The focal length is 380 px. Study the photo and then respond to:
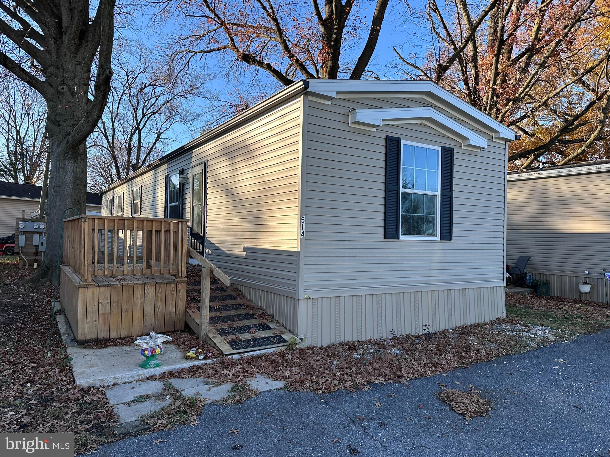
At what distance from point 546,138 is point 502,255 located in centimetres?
1176

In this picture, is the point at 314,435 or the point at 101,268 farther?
the point at 101,268

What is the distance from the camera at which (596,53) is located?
14047 millimetres

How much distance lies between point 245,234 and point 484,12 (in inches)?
435

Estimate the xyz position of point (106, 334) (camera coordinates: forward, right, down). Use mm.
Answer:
(4977, -2563, 1369)

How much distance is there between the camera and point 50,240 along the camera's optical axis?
29.6 ft

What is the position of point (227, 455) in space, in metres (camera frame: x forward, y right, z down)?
(2.75, -0.55, 1.63)

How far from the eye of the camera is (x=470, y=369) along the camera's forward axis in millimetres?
4832

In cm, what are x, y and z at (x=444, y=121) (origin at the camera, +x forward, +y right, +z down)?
(664, 240, -185)

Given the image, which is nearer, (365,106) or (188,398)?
(188,398)

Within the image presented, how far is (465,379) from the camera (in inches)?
177

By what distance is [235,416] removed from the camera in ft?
10.9

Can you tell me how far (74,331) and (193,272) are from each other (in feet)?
9.95

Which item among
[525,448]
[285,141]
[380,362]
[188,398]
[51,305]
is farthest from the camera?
[51,305]

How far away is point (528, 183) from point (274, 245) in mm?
9202

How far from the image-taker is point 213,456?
2732mm

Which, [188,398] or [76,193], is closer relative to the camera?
[188,398]

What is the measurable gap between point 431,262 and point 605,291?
21.1ft

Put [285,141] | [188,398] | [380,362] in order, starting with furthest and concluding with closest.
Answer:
[285,141], [380,362], [188,398]

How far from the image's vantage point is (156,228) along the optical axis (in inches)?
216

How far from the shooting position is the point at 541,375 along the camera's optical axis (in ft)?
15.5

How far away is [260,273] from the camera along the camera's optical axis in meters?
6.20

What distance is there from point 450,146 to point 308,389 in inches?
195
